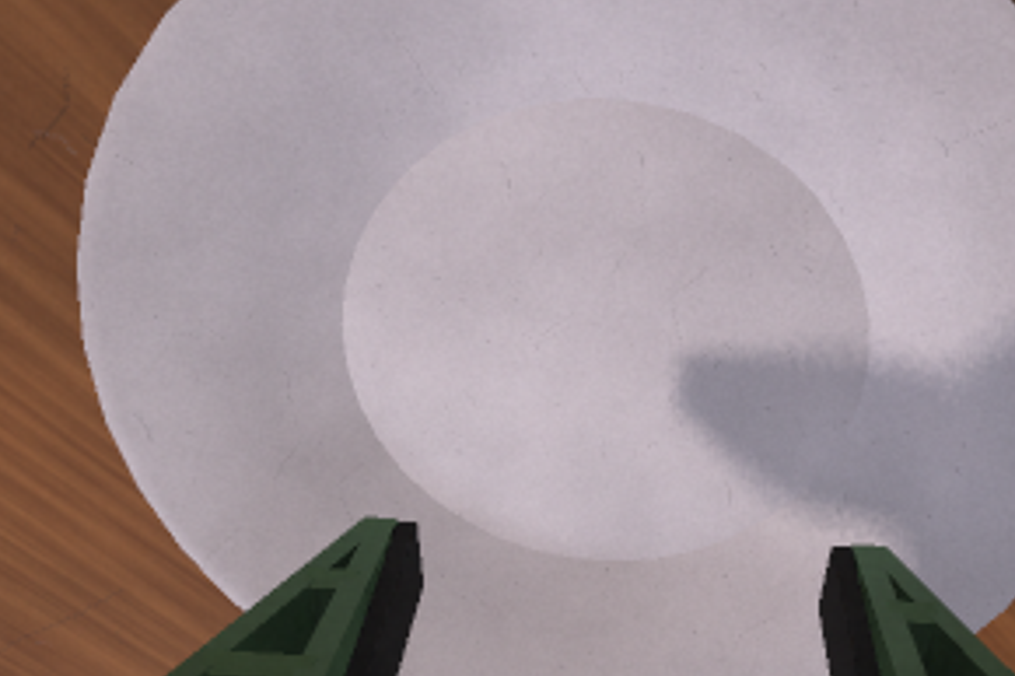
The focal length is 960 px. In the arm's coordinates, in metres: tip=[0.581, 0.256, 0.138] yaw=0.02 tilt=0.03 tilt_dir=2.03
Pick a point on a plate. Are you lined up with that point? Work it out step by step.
Plate: pixel (607, 271)
Spot straight below the gripper: (638, 344)
Error right in the picture ≈ -0.006 m
Error up in the picture ≈ 0.013 m
Picture right, in the arm's axes = (cos(yaw), sin(yaw)) = (cos(0.02), sin(0.02)) = (1.000, 0.020)
Picture up, in the arm's axes = (-sin(yaw), cos(yaw)) = (-0.020, 1.000)
Move = error right * picture right + error up * picture up = -0.006 * (1.000, 0.020) + 0.013 * (-0.020, 1.000) = (-0.006, 0.013) m
New position = tip + move = (0.581, 0.256) + (-0.006, 0.013) = (0.575, 0.269) m
Length of the move = sqrt((-0.006)^2 + 0.013^2) = 0.014 m
Lined up (within 0.02 m)? 0.014 < 0.02, so yes
